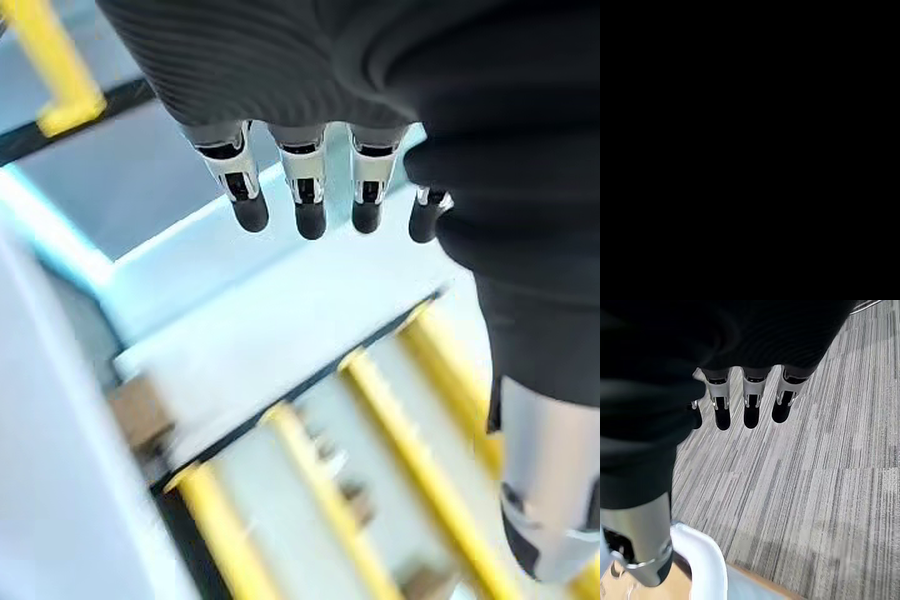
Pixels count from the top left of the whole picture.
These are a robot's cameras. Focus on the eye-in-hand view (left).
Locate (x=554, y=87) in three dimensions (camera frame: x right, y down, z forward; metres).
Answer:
(0.029, -0.025, 0.045)

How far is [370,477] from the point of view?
1.133m

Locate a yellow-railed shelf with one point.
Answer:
[415, 437]

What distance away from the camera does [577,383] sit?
2.25 inches

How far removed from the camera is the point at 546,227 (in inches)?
2.05

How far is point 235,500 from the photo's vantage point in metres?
1.088

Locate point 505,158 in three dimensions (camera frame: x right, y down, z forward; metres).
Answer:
(0.027, -0.019, 0.051)

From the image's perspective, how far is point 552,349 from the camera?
2.27 inches

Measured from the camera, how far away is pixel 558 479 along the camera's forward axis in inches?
2.57

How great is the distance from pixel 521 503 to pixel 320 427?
116.7 cm

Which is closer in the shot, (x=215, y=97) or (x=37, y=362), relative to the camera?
(x=215, y=97)

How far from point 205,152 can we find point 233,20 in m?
0.068

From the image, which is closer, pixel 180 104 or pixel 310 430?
pixel 180 104

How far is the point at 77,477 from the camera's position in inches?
7.57

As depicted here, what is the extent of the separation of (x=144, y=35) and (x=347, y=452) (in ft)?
3.972

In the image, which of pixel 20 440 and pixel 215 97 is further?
pixel 20 440

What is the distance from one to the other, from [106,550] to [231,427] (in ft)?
3.236

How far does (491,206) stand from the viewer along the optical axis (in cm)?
5.6
